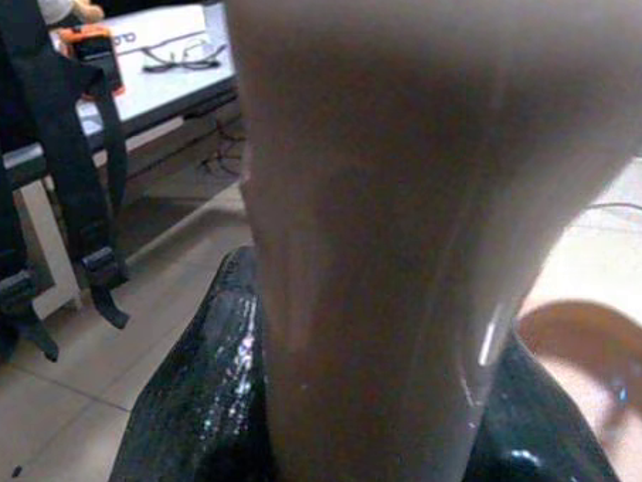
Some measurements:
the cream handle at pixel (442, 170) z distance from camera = 5 cm
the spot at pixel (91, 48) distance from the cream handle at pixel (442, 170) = 75 cm
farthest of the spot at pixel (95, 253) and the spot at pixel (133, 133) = The spot at pixel (133, 133)
